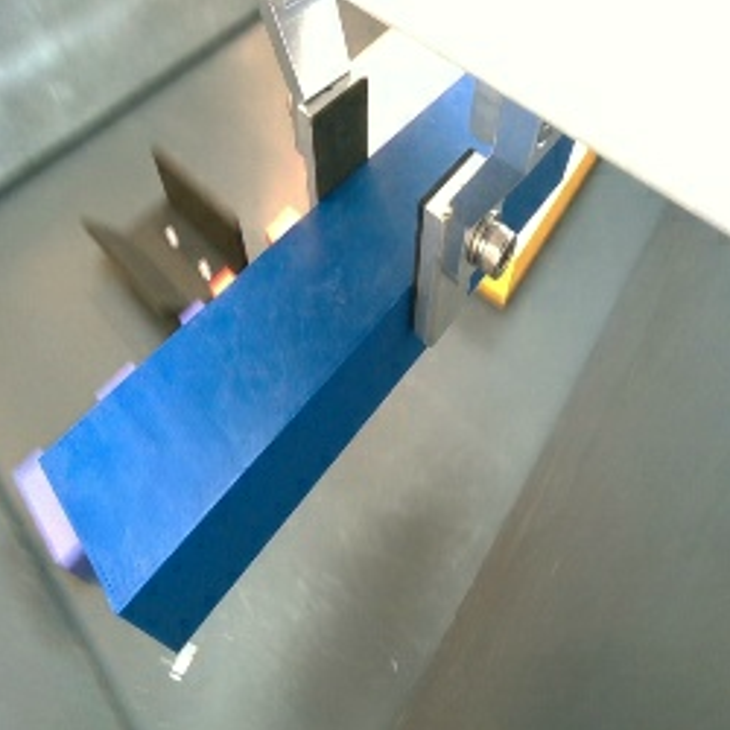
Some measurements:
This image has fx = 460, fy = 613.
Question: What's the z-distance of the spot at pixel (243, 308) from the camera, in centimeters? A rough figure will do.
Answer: ~12 centimeters

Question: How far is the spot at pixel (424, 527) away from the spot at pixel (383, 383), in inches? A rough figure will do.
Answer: ~8 inches

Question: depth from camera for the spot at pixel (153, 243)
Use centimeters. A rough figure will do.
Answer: ~43 centimeters

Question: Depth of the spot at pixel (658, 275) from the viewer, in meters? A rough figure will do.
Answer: ~0.38 meters

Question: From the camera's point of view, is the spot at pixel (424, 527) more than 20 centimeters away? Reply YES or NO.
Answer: YES

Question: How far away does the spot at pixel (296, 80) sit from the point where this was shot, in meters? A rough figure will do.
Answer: ~0.12 meters

